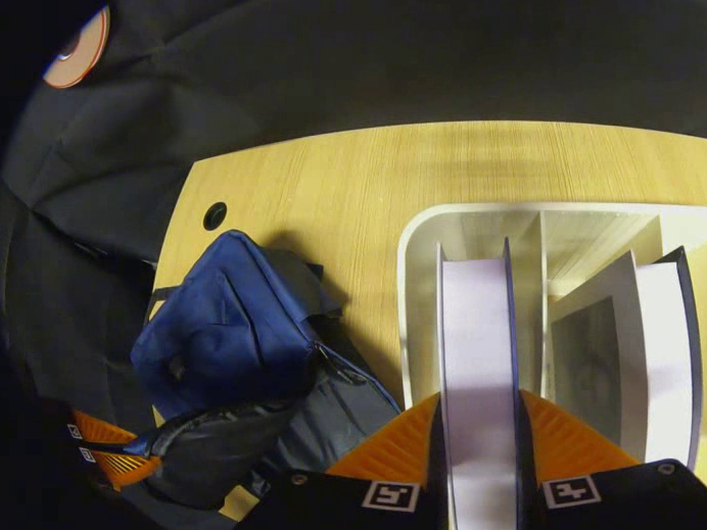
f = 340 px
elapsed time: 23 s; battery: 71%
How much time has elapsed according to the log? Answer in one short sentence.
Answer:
The elapsed time is 23 s.
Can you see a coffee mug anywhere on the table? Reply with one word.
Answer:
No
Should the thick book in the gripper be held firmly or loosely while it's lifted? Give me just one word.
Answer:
Firmly
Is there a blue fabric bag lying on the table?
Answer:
Yes, on the left side.
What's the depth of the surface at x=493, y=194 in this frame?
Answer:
~35.9 cm
